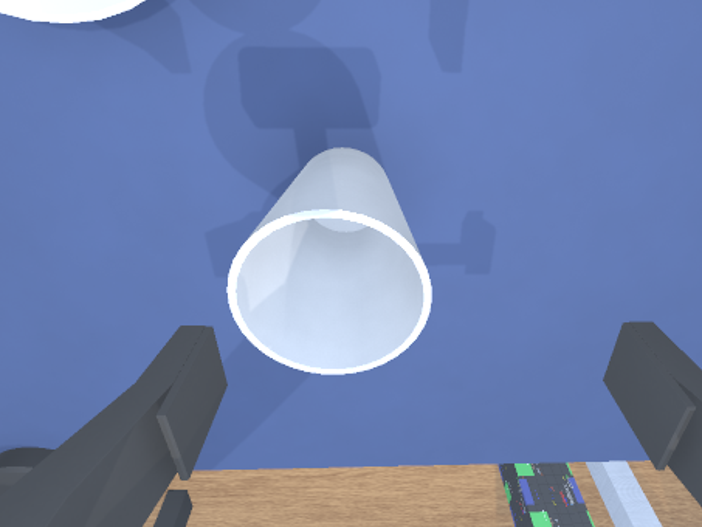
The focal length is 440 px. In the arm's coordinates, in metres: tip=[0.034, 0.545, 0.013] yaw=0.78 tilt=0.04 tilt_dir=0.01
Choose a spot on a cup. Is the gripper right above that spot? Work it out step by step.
Cup: pixel (332, 272)
Going straight down, the gripper lands at: (402, 231)
Error right in the picture ~ -0.034 m
Error up in the picture ~ -0.039 m
Picture right, in the arm's axes = (cos(yaw), sin(yaw)) = (cos(0.78), sin(0.78)) = (0.711, 0.703)
Picture up, in the arm's axes = (-sin(yaw), cos(yaw)) = (-0.703, 0.711)
Move = error right * picture right + error up * picture up = -0.034 * (0.711, 0.703) + (-0.039) * (-0.703, 0.711) = (0.003, -0.052) m
New position = tip + move = (0.034, 0.545) + (0.003, -0.052) = (0.037, 0.493) m
Length of the move = sqrt(0.003**2 + (-0.052)**2) = 0.052 m
Lined up (within 0.02 m)? 0.052 >= 0.02, so no
